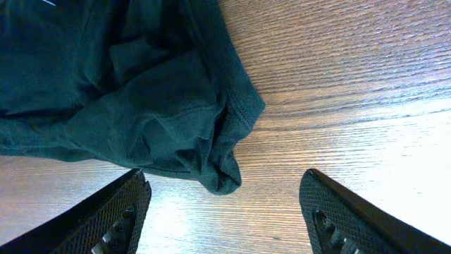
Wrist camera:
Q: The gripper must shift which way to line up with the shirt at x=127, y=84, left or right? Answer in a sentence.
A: It's left for the shirt at x=127, y=84.
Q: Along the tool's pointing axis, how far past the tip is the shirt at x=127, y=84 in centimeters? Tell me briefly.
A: Approximately 11.1 cm.
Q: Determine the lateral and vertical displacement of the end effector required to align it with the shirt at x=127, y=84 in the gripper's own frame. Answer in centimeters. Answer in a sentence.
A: Go 7.9 cm left and 2.5 cm up.
